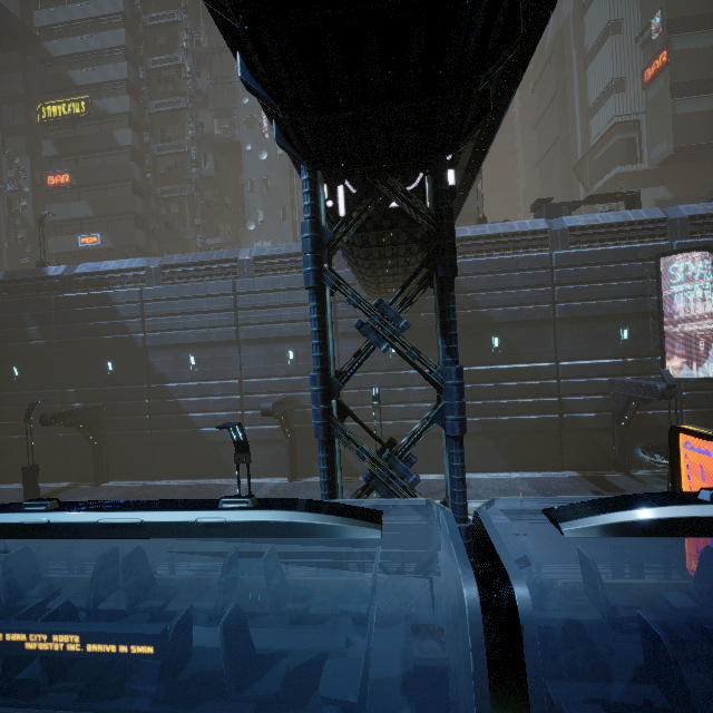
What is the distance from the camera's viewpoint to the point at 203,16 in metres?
36.6

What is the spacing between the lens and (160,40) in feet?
115

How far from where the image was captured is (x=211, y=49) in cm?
3438

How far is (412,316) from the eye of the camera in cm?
2011

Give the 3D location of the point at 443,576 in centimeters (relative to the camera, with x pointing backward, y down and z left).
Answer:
(-518, 320, -127)

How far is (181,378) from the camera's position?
71.9ft

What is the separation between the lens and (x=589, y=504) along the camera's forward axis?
4105 mm

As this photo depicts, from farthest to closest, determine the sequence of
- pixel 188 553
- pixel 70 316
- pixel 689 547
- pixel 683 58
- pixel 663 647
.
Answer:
pixel 683 58 → pixel 70 316 → pixel 188 553 → pixel 689 547 → pixel 663 647

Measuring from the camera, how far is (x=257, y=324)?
21344mm

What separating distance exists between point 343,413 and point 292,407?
43.1ft

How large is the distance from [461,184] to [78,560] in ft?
54.0

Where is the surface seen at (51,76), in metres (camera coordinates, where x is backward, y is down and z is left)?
(-33.00, -25.94, 28.20)

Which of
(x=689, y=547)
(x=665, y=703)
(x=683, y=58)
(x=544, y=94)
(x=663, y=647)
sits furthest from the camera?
(x=544, y=94)

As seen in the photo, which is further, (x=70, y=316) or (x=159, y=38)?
(x=159, y=38)

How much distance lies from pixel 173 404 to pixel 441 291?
20130 millimetres

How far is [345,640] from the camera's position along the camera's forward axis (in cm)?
473

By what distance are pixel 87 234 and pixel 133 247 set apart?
4.31 m

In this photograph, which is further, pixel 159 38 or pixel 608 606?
pixel 159 38

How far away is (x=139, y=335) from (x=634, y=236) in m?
29.0

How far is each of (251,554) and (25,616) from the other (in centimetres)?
473

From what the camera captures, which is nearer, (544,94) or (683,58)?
(683,58)

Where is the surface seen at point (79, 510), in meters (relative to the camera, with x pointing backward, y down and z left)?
(-4.58, 1.98, 3.56)

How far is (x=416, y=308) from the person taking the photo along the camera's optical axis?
20.1 meters
